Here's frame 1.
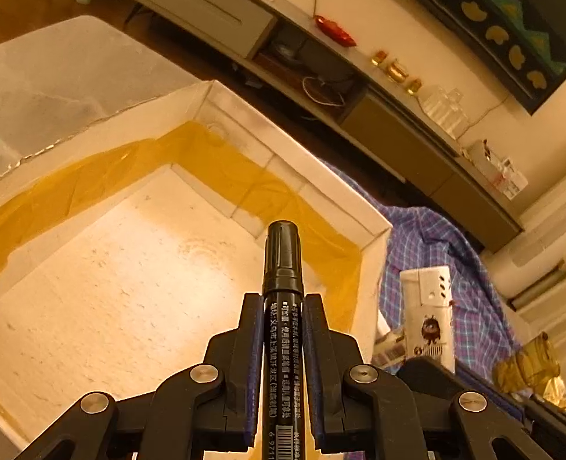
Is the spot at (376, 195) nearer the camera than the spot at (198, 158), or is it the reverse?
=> The closer one is the spot at (198, 158).
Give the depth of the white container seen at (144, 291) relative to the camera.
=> The camera is 28.0 centimeters from the white container seen at (144, 291).
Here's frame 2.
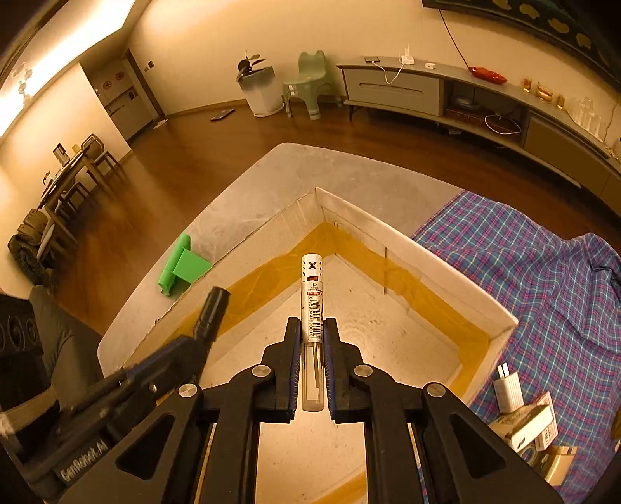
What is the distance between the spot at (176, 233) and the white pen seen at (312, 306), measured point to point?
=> roughly 137.0 centimeters
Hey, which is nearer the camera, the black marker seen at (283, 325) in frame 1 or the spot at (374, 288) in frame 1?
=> The black marker seen at (283, 325) in frame 1, I think.
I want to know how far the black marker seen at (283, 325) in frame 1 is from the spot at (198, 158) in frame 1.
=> Straight line: 28.2 centimeters.
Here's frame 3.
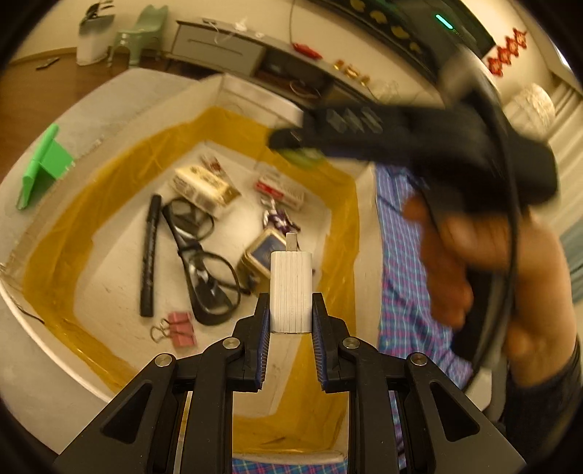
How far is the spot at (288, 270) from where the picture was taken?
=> I'd estimate 11.1 centimeters.
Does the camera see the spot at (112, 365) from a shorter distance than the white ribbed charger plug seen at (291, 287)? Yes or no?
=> No
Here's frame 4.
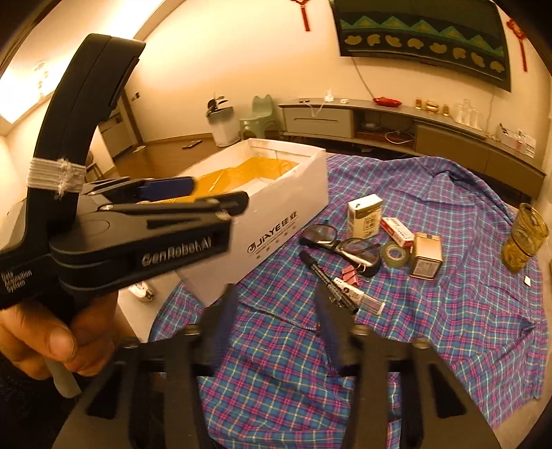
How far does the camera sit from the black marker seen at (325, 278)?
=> The black marker seen at (325, 278) sits about 27.7 centimeters away.
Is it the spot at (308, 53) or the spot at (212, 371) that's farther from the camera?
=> the spot at (308, 53)
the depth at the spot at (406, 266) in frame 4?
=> Estimated at 28.0 centimeters.
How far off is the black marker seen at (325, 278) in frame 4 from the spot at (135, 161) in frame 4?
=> It comes to 417.0 centimeters.
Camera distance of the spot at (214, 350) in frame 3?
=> It's roughly 7.3 centimeters from the lens.
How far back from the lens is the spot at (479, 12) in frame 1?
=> Around 124.2 centimeters.
